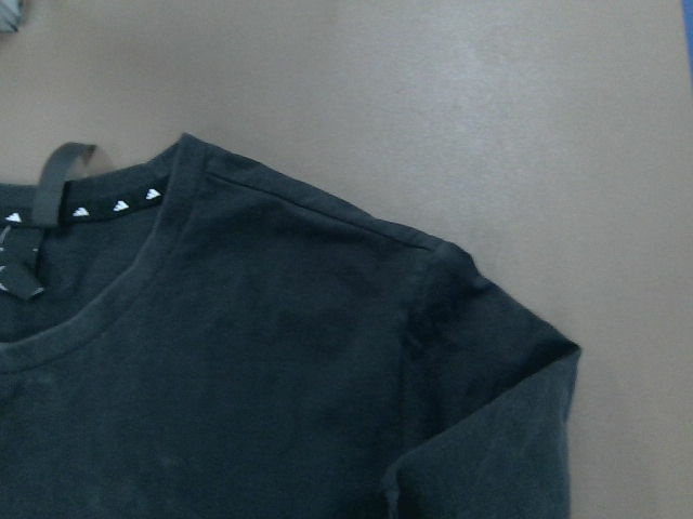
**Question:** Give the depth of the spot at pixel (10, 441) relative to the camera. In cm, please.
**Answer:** 24.7 cm

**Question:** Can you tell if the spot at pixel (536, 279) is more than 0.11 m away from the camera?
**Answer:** yes

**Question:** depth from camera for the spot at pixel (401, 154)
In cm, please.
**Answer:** 26.3 cm

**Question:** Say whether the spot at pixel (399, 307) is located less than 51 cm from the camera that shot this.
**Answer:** yes

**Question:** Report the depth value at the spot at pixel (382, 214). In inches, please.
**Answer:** 10.1 in

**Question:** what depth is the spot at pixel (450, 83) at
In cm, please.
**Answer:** 26.8 cm

